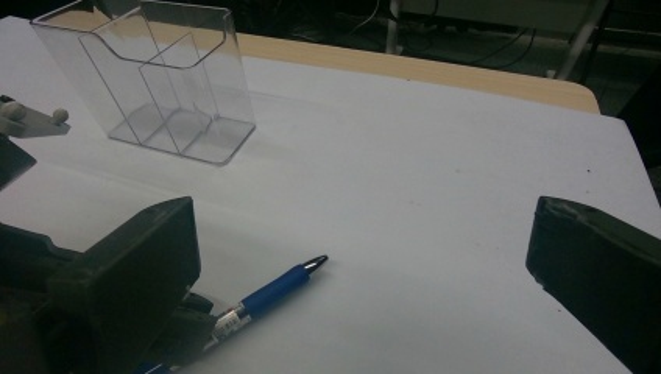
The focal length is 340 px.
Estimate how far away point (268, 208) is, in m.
0.244
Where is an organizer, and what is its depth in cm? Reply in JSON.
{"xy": [195, 114], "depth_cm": 23.8}
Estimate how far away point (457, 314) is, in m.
0.188
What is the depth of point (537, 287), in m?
0.198
